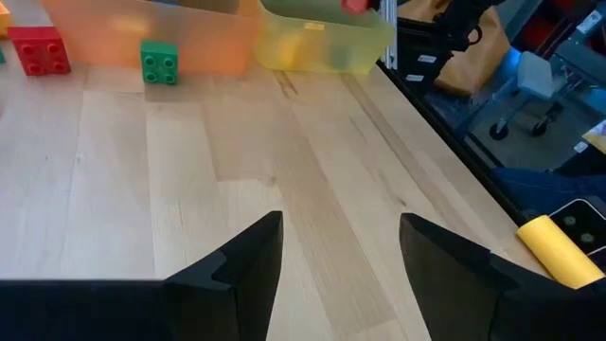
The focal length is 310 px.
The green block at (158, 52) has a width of 3.1 centimeters.
